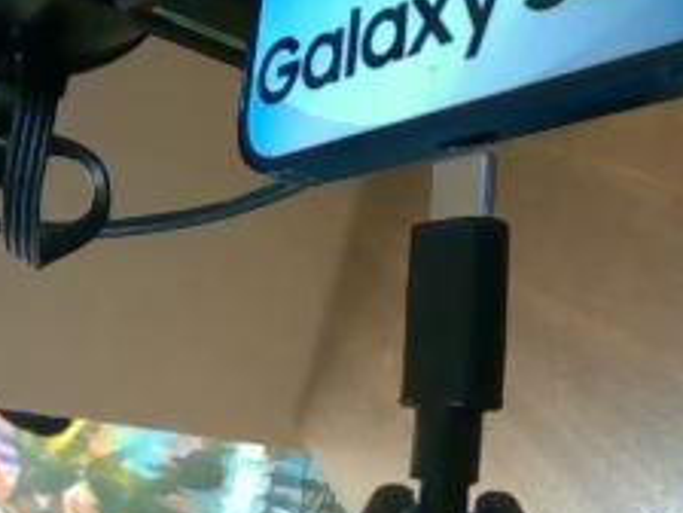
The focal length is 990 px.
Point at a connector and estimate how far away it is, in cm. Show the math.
Position in the image: (461, 306)
Opposite edges: (444, 492), (467, 157)
Span in the image = √((467 − 444)² + (492 − 157)²) = 336 px
Real span ≈ 3.4 cm
Depth = focal length × real span ÷ span in the image = 990 × 3.4 ÷ 336 = 10.0 cm
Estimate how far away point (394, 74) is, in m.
0.109
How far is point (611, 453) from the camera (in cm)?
43.8
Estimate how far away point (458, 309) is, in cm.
9.7
